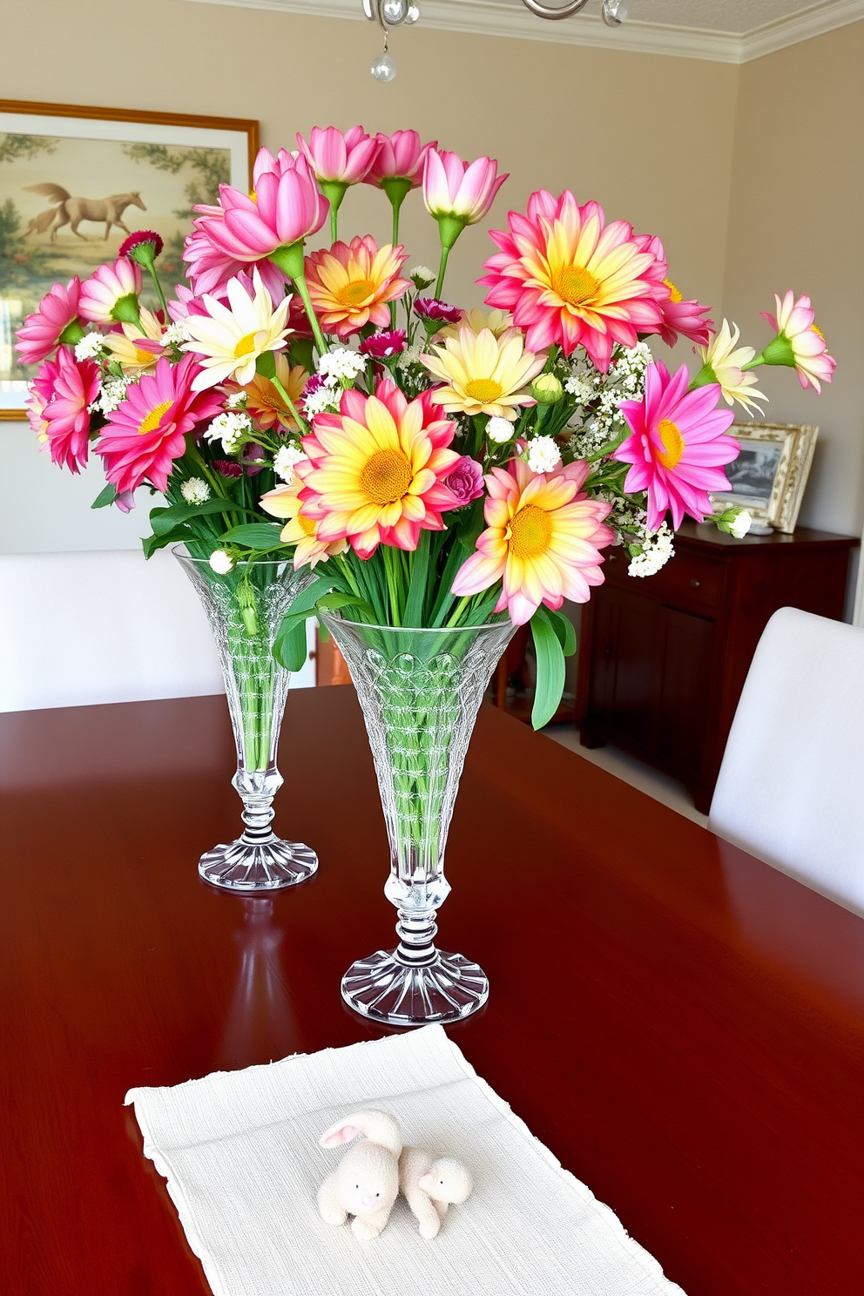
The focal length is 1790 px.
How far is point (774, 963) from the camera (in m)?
1.45
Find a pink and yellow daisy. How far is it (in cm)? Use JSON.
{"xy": [573, 278], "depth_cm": 115.4}
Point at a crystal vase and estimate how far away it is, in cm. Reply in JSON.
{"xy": [419, 804], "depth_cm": 132.3}
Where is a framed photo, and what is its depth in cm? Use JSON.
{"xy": [771, 470], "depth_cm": 404.1}
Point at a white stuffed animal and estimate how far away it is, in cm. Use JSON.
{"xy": [363, 1173], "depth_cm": 108.5}
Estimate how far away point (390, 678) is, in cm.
128.2
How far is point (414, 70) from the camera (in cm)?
411.2
